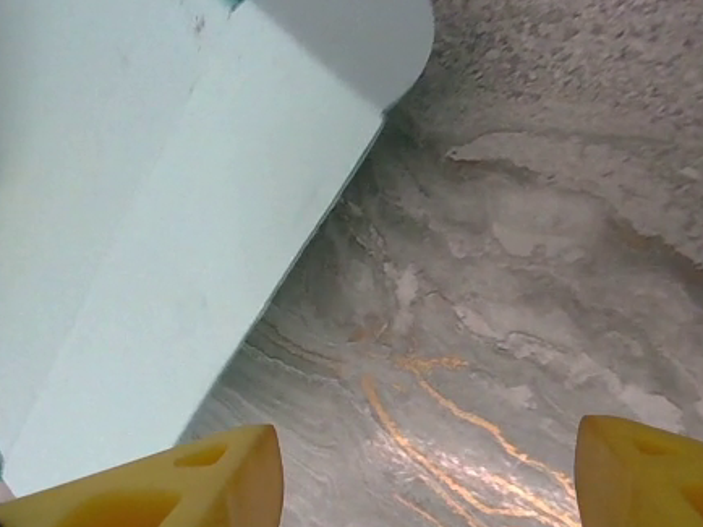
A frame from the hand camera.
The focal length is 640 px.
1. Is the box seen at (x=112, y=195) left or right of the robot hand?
left
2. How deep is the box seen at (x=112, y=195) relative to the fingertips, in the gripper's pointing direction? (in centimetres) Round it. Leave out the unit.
6
